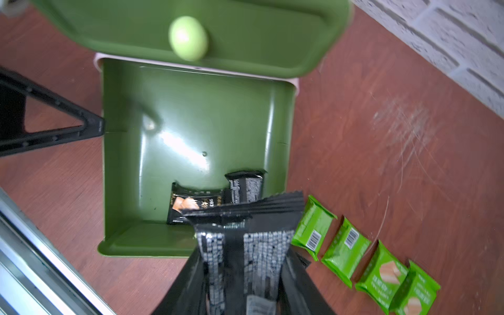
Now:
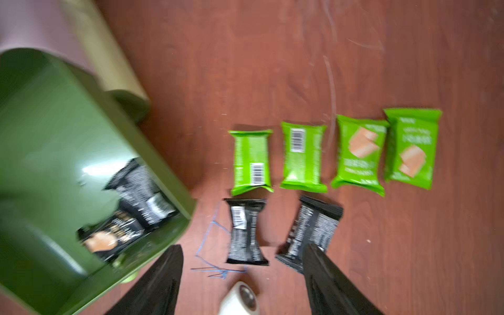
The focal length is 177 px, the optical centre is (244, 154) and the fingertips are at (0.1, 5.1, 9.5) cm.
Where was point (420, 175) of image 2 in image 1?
out of view
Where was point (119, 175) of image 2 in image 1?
[241, 172]
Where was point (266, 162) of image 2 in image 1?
[323, 237]
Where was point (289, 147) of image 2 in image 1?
[344, 239]
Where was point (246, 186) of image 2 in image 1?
[300, 243]
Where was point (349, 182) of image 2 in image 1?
[369, 293]
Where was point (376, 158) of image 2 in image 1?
[394, 289]
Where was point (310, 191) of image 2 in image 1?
[339, 278]
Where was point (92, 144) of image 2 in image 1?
[238, 139]
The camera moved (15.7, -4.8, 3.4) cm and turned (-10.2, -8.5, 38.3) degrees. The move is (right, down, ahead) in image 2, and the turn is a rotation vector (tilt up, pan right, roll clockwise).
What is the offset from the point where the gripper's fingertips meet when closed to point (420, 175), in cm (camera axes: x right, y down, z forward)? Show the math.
In image 1: out of view, so can't triangulate
Estimated depth: about 19.0 cm
Right of the camera: about 19.1 cm
Down from the camera: about 2.1 cm
From the fingertips = (right, down, depth) - fingertips = (19.1, 2.1, 19.0) - (0.1, 5.1, 9.5) = (19.0, -3.0, 9.5) cm
Between the fingers? no
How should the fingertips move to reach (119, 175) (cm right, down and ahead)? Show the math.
In image 1: (241, 172)
Lens distortion: small
With the camera's turn undone = (241, 172) rotated by (10.2, 8.5, -38.3) degrees = (267, 132)
Shift in x = 267 - 119 = 148 px
Pixels from centre = 267 - 244 = 23 px
Depth = (focal length * move right - pixels from centre * move ahead) / shift = (177 * 15.7 - 23 * 3.4) / 148 = (2778.9 - 78.2) / 148 = 2700.7 / 148 = 18.2 cm
Right of the camera: about -12.8 cm
Down from the camera: about 1.9 cm
From the fingertips = (right, down, depth) - fingertips = (-12.8, 1.9, 18.2) - (0.1, 5.1, 9.5) = (-12.9, -3.2, 8.7) cm
Between the fingers? no
